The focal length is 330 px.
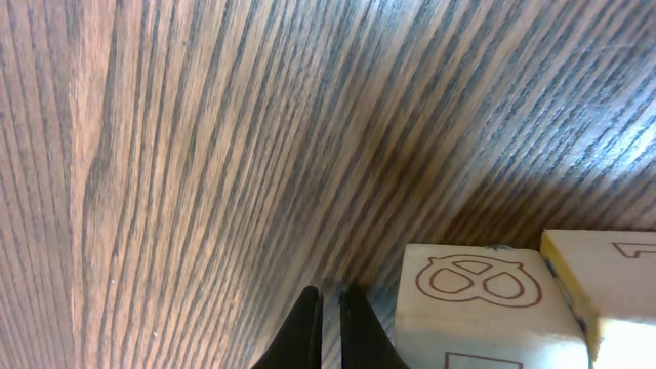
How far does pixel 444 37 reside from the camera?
0.066m

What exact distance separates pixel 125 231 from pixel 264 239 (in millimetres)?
56

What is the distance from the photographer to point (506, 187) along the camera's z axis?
7.3 centimetres

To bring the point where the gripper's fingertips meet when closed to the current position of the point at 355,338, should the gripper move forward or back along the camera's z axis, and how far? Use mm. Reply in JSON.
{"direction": "back", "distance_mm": 29}

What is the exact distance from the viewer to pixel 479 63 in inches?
2.60

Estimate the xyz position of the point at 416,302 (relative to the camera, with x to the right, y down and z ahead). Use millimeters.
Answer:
(17, 23, 64)

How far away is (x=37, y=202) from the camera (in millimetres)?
125

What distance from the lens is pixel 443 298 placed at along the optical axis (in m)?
0.064

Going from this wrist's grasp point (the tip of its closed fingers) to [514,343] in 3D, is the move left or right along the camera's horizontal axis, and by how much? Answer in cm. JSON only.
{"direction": "right", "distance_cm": 3.2}

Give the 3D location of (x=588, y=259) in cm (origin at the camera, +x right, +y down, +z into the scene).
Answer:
(4.9, 1.4, 6.2)

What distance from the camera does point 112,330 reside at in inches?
5.68

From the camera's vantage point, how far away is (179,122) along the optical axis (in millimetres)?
93

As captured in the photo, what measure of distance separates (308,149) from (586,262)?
0.063 meters

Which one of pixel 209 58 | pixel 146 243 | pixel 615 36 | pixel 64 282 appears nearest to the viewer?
pixel 615 36

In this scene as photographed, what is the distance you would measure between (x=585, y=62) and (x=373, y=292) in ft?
0.237

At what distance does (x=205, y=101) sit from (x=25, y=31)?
62mm

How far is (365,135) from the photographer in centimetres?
7.8

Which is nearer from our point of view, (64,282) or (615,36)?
(615,36)

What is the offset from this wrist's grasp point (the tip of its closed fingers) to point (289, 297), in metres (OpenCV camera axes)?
(-0.012, 0.002, 0.010)

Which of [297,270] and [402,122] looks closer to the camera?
[402,122]

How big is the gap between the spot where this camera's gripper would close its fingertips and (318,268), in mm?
10

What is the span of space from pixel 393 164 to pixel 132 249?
3.90 inches

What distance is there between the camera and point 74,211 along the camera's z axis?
0.121m

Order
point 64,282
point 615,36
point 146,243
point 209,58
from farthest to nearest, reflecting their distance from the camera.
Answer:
point 64,282 → point 146,243 → point 209,58 → point 615,36

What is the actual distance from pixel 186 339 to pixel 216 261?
47 millimetres

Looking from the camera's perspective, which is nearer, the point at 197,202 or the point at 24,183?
the point at 197,202

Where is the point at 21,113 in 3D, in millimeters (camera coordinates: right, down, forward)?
(-103, -24, 110)
